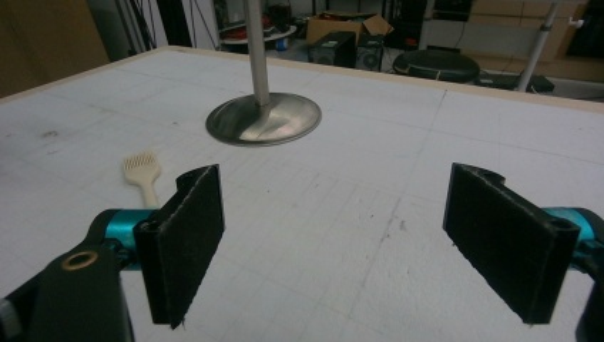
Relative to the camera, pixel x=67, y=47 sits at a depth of 1.672 m.
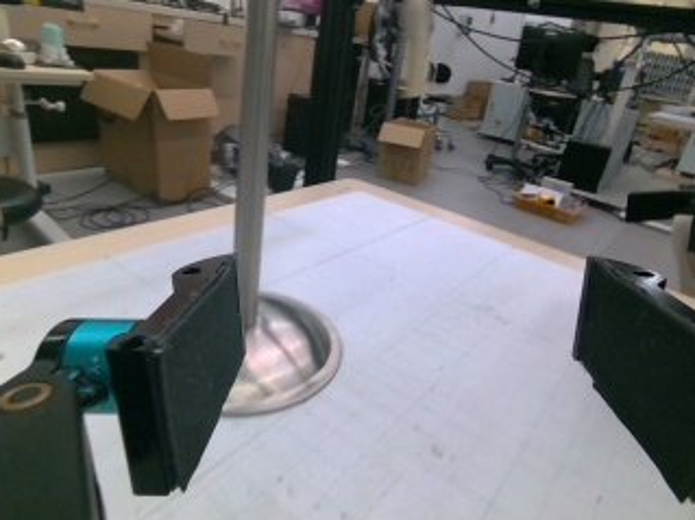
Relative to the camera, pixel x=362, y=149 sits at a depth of 3.564 m.
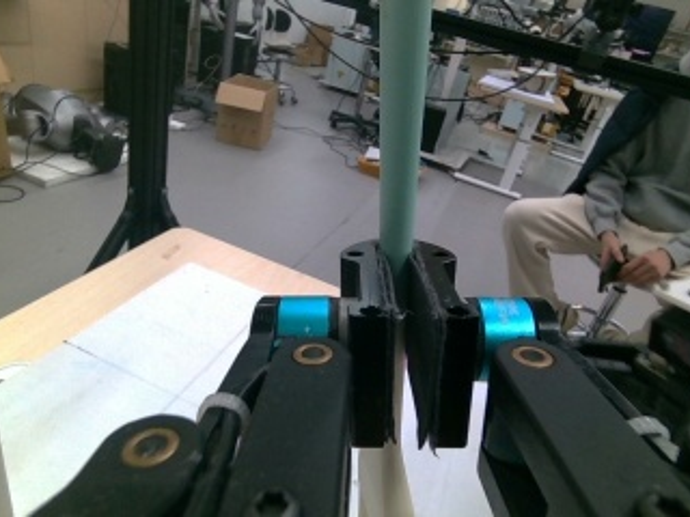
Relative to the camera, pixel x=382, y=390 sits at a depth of 0.084 m.
